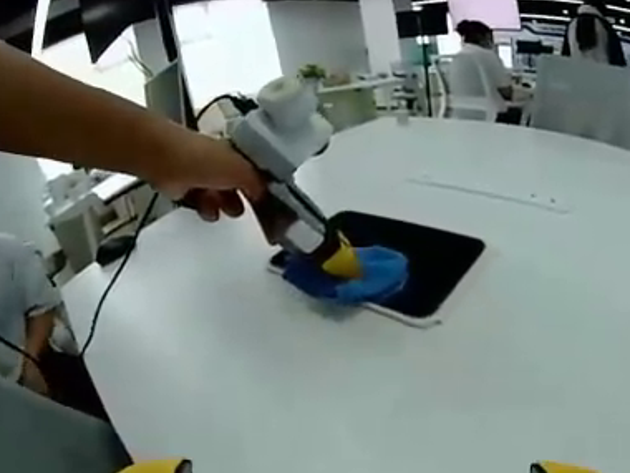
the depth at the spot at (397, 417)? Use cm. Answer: Roughly 21.6 cm from the viewpoint.
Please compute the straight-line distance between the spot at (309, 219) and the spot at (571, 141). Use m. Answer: Just about 0.857 m.
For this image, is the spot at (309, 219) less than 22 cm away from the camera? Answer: no
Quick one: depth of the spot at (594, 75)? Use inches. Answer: Roughly 30.2 in.
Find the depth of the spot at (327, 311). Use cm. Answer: 33.8 cm or so.
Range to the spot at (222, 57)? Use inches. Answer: Approximately 173.3 in.
